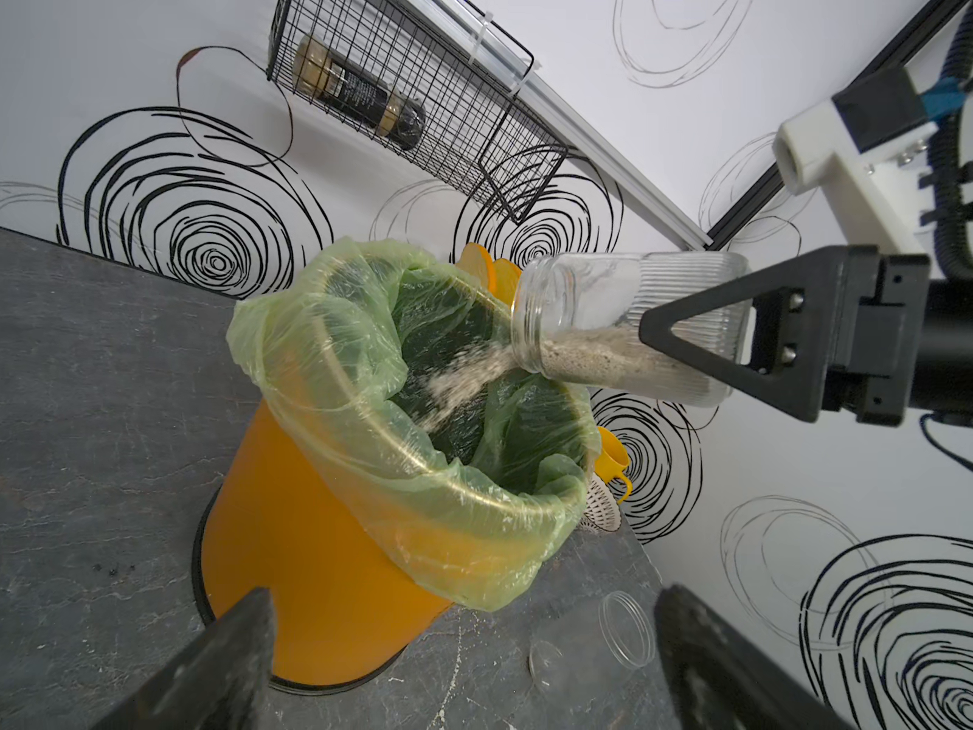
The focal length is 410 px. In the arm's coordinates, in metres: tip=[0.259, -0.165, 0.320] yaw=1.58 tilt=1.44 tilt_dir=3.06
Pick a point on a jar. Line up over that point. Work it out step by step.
Jar: pixel (584, 297)
Where the gripper would land: below the picture
Gap right in the picture ≈ 0.067 m
Gap up in the picture ≈ 0.173 m
Picture right, in the arm's axes = (cos(yaw), sin(yaw)) = (cos(1.58), sin(1.58)) = (-0.009, 1.000)
Picture up, in the arm's axes = (-sin(yaw), cos(yaw)) = (-1.000, -0.009)
Move = gap right * picture right + gap up * picture up = 0.067 * (-0.009, 1.000) + 0.173 * (-1.000, -0.009) = (-0.174, 0.065) m
Goal = tip + move = (0.259, -0.165) + (-0.174, 0.065) = (0.085, -0.100) m
Distance to move = sqrt((-0.174)^2 + 0.065^2) = 0.186 m
Lined up before moving (within 0.02 m)? 0.186 >= 0.02, so no
